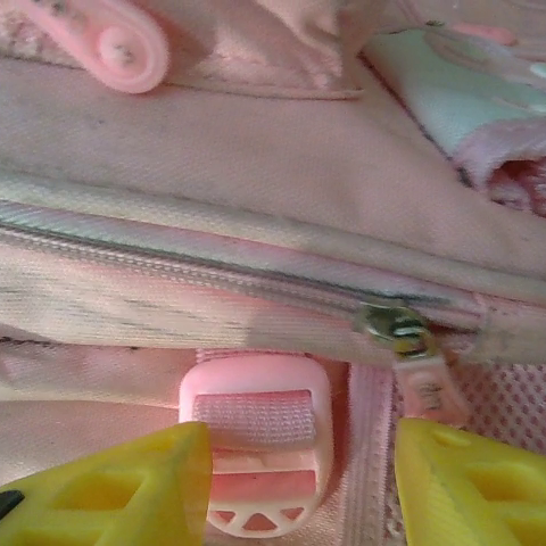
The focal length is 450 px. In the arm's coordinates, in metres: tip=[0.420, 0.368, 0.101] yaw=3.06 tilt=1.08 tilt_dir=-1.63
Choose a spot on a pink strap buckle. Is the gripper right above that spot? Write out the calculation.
Pink strap buckle: at (258, 444)
Where the gripper would land: (302, 443)
Gap right in the picture ≈ -0.009 m
Gap up in the picture ≈ 0.000 m
Picture right, in the arm's axes = (cos(yaw), sin(yaw)) = (cos(3.06), sin(3.06)) = (-0.997, 0.082)
Picture up, in the arm's axes = (-sin(yaw), cos(yaw)) = (-0.082, -0.997)
Move = gap right × picture right + gap up × picture up = -0.009 × (-0.997, 0.082) + 0.000 × (-0.082, -0.997) = (0.009, -0.001) m
Goal = tip + move = (0.420, 0.368) + (0.009, -0.001) = (0.429, 0.367) m
Distance to move = √(0.009² + (-0.001)²) = 0.009 m
Lined up (within 0.02 m)? 0.009 < 0.02, so yes
